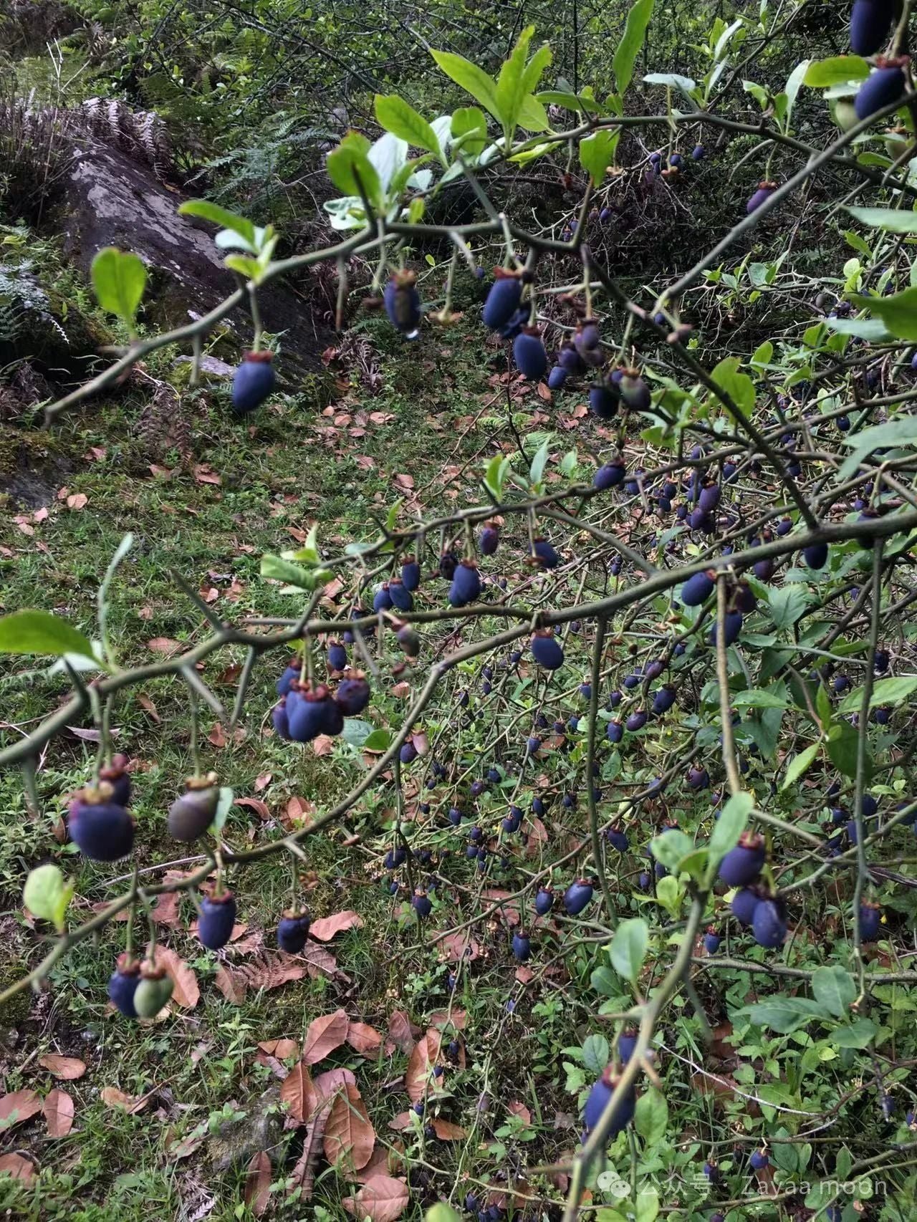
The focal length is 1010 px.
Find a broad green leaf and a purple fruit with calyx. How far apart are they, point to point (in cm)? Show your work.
Broad green leaf: at (119, 281), depth: about 33.7 cm
Purple fruit with calyx: at (99, 824), depth: about 33.2 cm
Gap in the image plane: about 18.0 cm
Depth gap = 33.7 - 33.2 = 0.5 cm
Straight-line distance = sqrt(gap in the image plane^2 + depth gap^2) = sqrt(18.0^2 + 0.5^2) = 18.0 cm
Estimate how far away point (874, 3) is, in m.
0.38
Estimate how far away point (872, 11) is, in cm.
37.8
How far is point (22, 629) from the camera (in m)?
0.32
